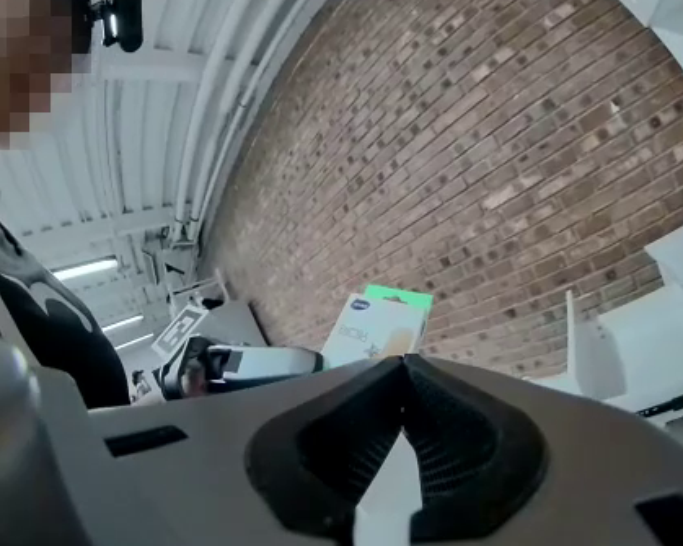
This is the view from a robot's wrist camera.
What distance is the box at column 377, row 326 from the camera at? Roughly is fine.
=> Approximately 20 cm.
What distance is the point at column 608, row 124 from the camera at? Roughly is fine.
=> Approximately 37 cm.
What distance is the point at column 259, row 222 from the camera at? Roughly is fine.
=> Approximately 198 cm.
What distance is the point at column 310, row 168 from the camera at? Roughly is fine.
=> Approximately 136 cm.
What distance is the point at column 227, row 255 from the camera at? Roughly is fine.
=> Approximately 280 cm.
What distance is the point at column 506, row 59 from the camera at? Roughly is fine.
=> Approximately 51 cm.
